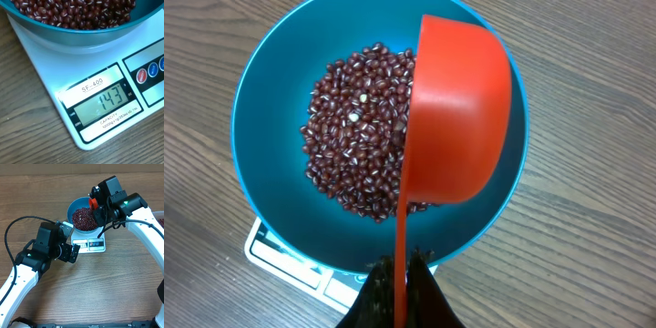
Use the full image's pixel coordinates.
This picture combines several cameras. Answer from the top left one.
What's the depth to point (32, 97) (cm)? 23.8 cm
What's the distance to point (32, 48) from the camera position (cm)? 22.9 cm
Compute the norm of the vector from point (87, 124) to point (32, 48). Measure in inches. 3.6 in
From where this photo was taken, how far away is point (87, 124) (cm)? 21.7 cm
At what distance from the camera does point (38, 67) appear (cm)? 22.5 cm
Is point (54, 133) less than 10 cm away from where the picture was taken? nope
